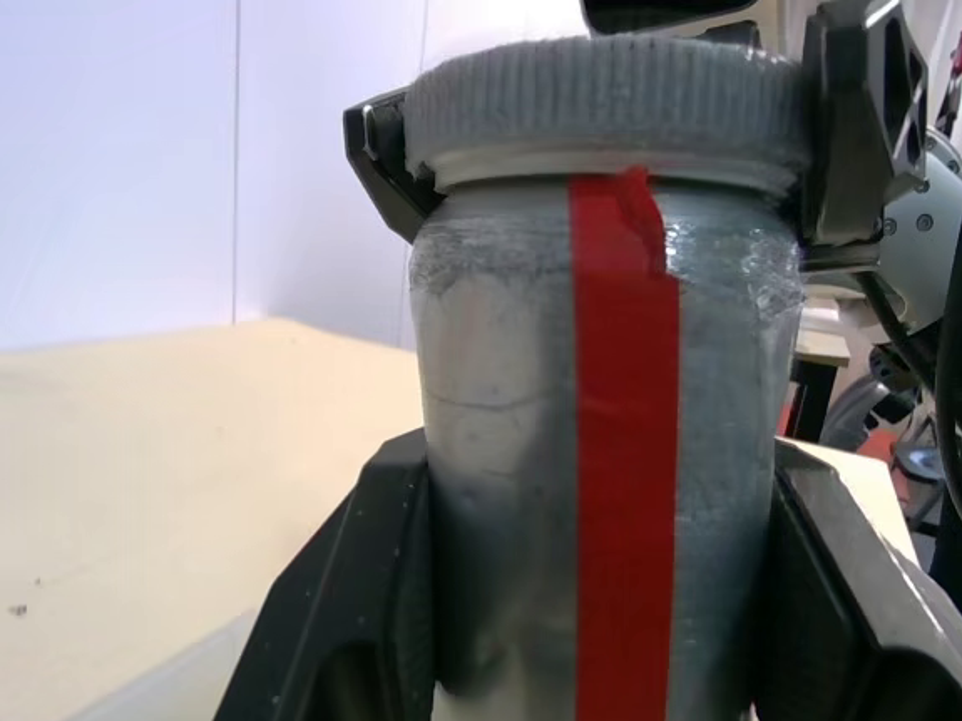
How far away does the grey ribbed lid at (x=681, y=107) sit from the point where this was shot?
Estimated at 6.0 centimeters.
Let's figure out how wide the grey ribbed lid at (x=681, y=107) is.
Something like 1.2 centimeters.
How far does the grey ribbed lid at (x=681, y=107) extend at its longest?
My estimate is 4.1 centimeters.
